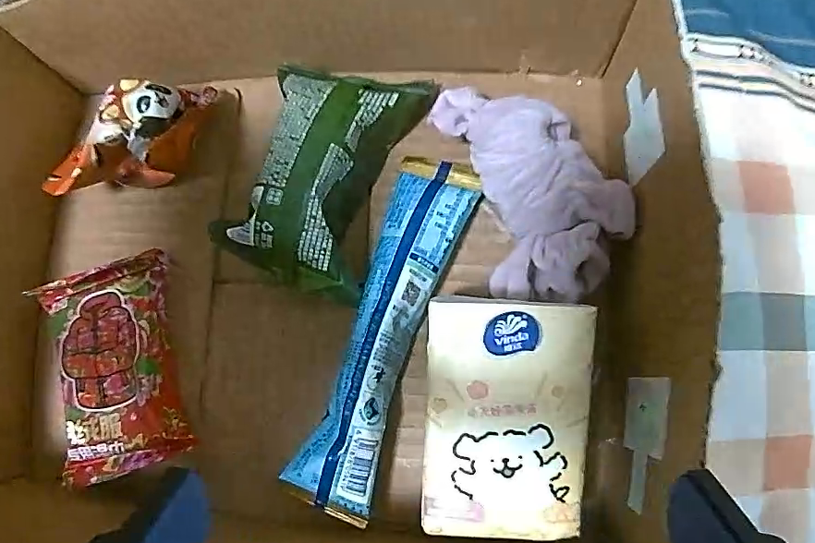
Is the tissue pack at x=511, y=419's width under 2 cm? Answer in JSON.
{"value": false}

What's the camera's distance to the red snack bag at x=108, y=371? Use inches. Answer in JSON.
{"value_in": 9.6}

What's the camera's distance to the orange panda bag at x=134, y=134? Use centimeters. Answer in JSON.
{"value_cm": 23.1}

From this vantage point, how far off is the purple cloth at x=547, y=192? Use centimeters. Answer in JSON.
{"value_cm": 22.8}

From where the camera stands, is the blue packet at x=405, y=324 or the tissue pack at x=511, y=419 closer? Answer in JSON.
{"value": "tissue pack"}

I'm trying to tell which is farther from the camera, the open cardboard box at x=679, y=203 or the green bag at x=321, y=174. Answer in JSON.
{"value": "green bag"}

